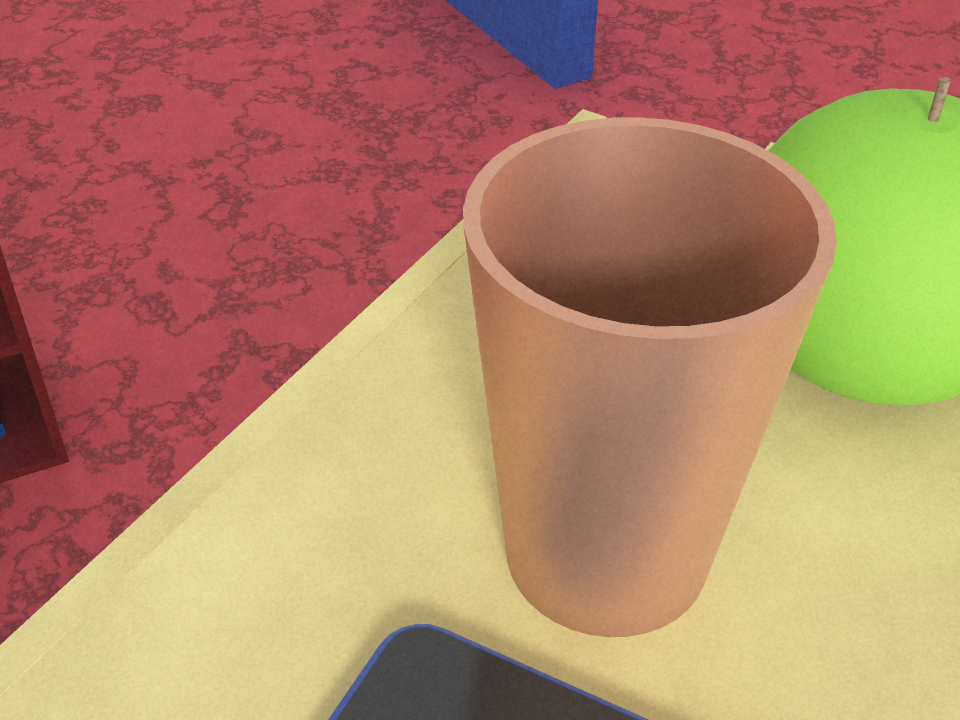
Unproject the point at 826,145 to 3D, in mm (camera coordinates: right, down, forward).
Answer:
(80, -49, 284)

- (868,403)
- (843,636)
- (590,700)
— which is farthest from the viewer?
(868,403)

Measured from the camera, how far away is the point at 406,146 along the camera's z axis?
7.933ft

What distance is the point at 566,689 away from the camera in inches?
9.67

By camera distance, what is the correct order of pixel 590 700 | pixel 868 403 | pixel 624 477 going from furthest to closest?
pixel 868 403
pixel 590 700
pixel 624 477

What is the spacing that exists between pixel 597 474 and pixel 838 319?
88 mm

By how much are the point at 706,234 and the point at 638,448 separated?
0.182 ft

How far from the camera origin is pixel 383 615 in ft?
0.880

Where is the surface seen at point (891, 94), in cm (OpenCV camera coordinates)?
(9.8, -6.3, 29.3)

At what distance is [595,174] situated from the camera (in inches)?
9.63

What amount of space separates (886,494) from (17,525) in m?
1.607

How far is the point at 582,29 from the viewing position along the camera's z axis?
2518mm

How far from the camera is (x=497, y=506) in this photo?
0.291 m

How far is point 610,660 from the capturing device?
0.854 ft

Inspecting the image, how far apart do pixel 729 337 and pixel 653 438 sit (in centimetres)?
2.6

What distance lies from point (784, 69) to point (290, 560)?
100.80 inches

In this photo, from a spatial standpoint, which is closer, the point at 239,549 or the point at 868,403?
the point at 239,549

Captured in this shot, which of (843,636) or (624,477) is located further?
(843,636)

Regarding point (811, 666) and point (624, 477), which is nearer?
point (624, 477)

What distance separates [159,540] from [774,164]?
159 millimetres

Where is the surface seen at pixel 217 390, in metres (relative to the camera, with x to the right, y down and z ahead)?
(-0.406, 0.047, 1.910)

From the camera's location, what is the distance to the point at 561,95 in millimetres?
2564

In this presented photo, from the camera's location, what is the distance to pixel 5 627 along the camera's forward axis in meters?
1.585
